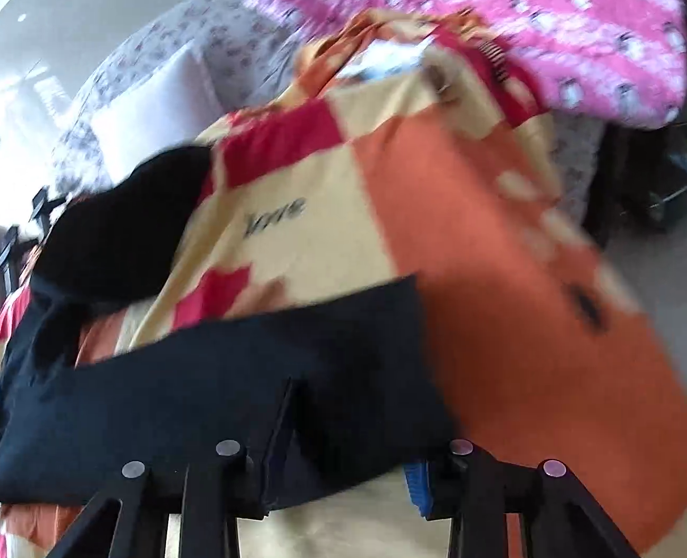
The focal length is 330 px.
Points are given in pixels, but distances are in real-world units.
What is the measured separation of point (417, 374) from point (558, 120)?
1.503ft

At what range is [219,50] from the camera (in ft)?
2.296

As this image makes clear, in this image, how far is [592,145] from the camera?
41.3 centimetres

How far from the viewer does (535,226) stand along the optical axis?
6.54 inches

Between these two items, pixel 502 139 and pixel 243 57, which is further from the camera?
pixel 243 57

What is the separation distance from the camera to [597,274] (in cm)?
13.6

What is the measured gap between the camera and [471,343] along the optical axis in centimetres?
13.4

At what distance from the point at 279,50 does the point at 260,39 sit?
2.79 inches

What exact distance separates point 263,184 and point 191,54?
0.717m

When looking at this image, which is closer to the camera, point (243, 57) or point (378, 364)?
point (378, 364)

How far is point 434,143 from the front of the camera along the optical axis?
0.215m

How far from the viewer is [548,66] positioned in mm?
311

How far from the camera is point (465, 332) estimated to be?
13.8cm

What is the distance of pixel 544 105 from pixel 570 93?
55mm

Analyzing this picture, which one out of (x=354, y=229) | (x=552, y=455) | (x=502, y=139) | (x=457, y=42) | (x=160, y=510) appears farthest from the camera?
(x=457, y=42)

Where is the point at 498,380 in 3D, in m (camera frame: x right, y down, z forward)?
(0.064, 0.041, 0.118)

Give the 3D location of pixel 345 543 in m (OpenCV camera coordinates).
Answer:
(0.001, 0.106, 0.098)

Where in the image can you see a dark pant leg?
(208,393)
